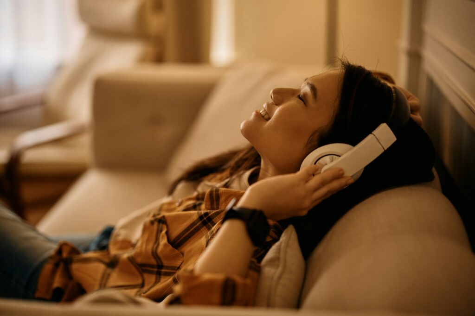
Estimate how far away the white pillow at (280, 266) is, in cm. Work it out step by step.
Endpoints: (290, 225), (276, 308)
Real size ≈ 12.1 cm
Size in the image = √((290 − 276)² + (308 − 225)²) = 84 px
Focal length ≈ 510 px
Depth = focal length × real size / size in the image = 510 × 12.1 / 84 = 73.5 cm
